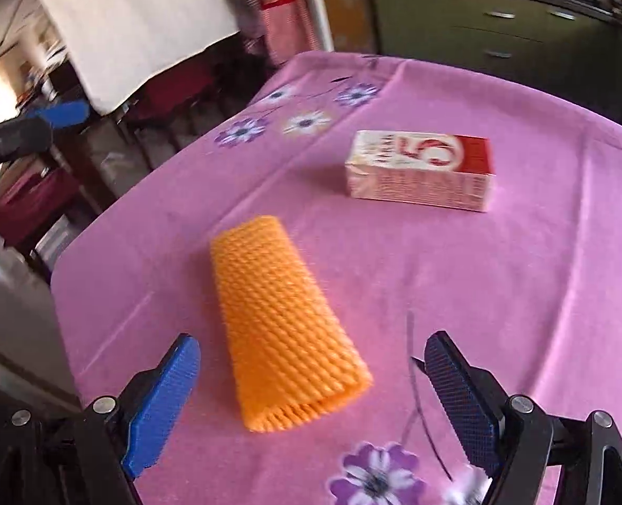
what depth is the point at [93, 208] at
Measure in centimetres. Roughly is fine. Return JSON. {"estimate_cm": 129}
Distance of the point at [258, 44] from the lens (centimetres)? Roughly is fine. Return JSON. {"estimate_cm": 117}
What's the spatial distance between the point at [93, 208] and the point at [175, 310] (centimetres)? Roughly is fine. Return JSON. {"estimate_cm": 144}
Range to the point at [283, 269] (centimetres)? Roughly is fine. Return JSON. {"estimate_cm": 20}
